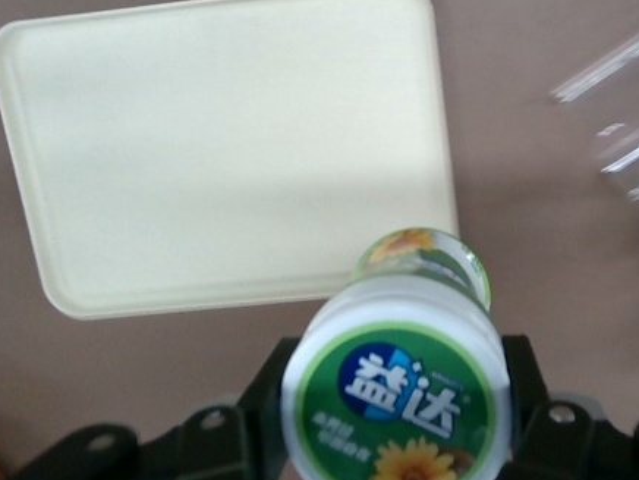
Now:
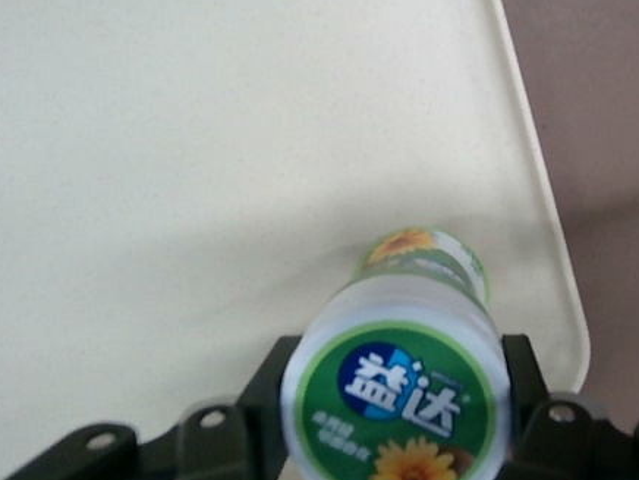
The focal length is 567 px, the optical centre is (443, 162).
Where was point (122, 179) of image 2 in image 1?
[258, 148]
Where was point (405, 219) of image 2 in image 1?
[383, 187]
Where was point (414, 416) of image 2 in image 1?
moved
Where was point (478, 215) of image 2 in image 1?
[416, 190]
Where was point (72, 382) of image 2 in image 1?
[220, 235]
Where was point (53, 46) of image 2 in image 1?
[236, 83]
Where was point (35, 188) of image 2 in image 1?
[218, 145]
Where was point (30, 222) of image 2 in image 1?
[212, 160]
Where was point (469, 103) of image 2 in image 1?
[420, 140]
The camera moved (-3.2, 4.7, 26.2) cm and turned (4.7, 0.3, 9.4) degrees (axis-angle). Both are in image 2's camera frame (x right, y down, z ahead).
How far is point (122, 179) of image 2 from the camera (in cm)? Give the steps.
Same point in image 1: (258, 148)
Lens distortion: small
Without the rotation = (258, 148) rotated by (-4.7, -0.3, -9.4) degrees = (258, 225)
Disparity in x = 258 − 122 = 136 px
Pixels from centre = 258 − 443 = -185 px
Depth = (focal length × move right − pixels from centre × move ahead) / disparity = (567 × (-3.2) − (-185) × 26.2) / 136 = (-1814.4 − (-4847)) / 136 = 3032.6 / 136 = 22.3 cm
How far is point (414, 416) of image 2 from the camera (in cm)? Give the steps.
Same point in image 1: it moved, so can't triangulate
Estimated depth ≈ 12.7 cm
